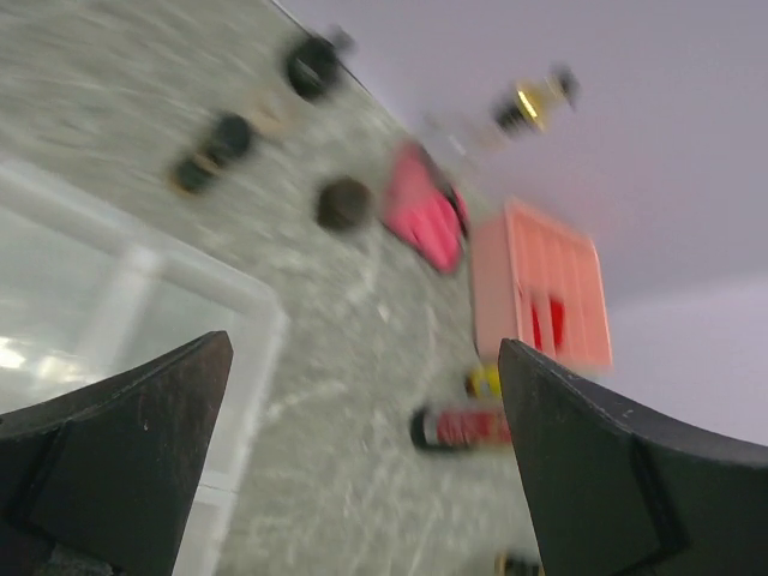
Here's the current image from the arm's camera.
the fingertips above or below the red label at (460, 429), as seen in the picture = above
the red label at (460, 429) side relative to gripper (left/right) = right
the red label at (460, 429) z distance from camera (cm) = 51.9
